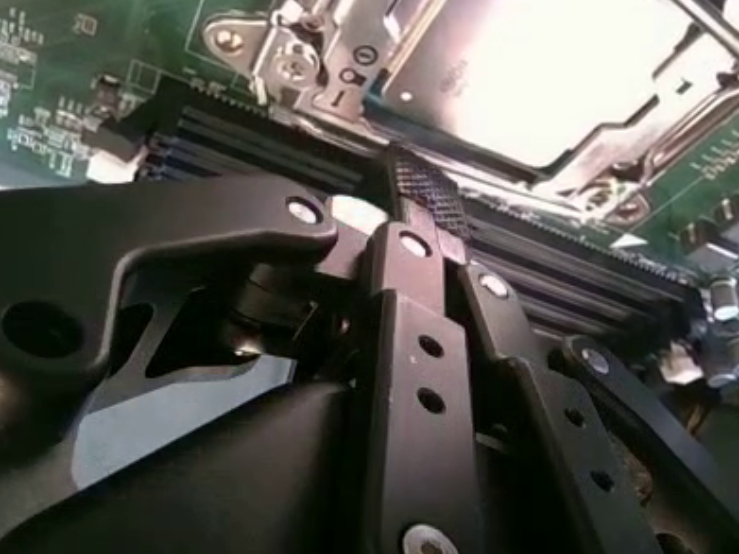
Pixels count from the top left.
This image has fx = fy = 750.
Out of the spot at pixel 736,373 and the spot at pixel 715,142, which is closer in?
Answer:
the spot at pixel 715,142
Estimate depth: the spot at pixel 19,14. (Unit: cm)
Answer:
13.8 centimeters
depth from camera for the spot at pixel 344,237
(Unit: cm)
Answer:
12.0 centimeters
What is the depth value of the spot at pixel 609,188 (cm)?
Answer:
15.3 centimeters
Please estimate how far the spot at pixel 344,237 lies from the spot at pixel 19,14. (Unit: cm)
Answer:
7.8 centimeters
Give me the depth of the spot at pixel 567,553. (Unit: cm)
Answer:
7.6 centimeters
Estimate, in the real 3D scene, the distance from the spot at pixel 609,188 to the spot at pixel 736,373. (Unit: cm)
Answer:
8.8 centimeters
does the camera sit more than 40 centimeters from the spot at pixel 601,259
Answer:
no
